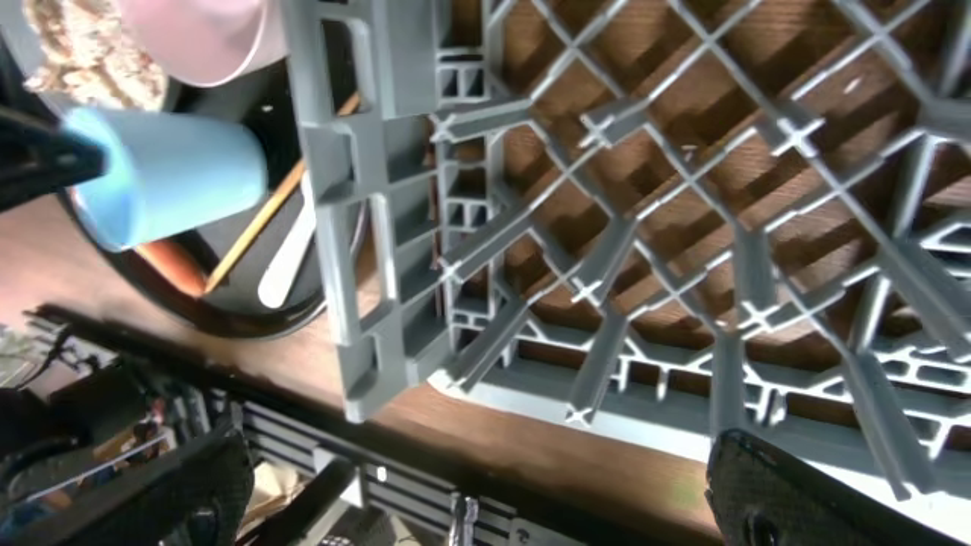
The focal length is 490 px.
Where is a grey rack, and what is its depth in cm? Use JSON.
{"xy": [446, 229], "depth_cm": 27.3}
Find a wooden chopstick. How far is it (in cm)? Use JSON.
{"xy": [270, 207], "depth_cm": 33.9}
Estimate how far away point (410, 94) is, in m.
0.228
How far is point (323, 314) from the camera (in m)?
0.373
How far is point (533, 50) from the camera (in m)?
0.236
